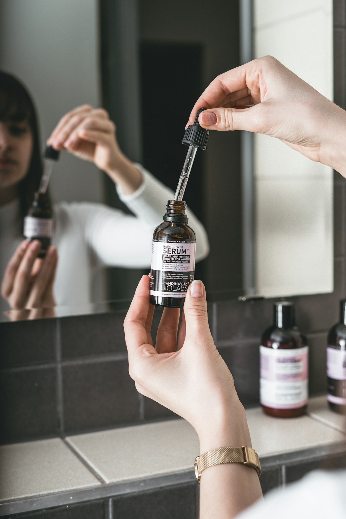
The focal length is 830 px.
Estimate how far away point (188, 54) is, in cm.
107.6
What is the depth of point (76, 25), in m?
1.015
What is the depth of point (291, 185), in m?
1.168
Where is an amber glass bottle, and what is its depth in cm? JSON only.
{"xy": [283, 365], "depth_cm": 108.6}
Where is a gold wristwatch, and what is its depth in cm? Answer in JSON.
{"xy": [226, 458], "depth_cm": 73.2}
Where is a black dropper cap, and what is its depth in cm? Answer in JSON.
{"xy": [196, 134], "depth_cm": 81.8}
